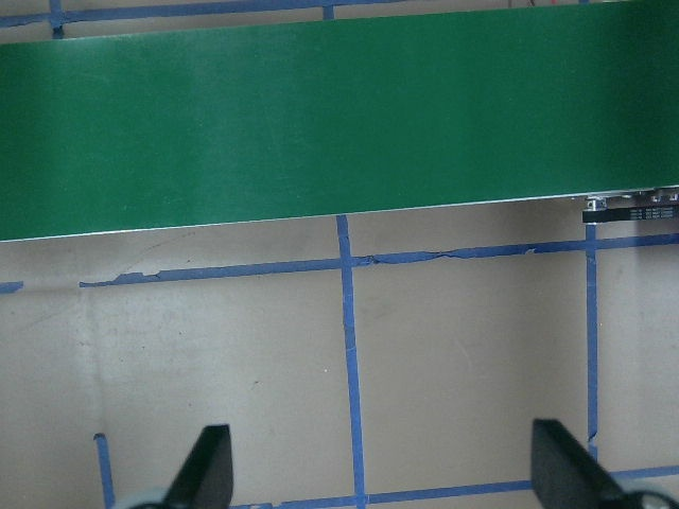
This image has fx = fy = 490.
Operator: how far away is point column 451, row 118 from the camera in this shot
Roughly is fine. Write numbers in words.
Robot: Three hundred eighty-nine millimetres
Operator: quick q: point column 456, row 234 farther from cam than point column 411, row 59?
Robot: Yes
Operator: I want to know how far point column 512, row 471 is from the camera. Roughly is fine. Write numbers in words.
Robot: Four hundred ninety-seven millimetres
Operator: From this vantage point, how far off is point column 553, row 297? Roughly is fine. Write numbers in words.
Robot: Four hundred eighty-one millimetres
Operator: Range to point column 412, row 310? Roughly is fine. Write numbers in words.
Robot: Four hundred seventy-six millimetres
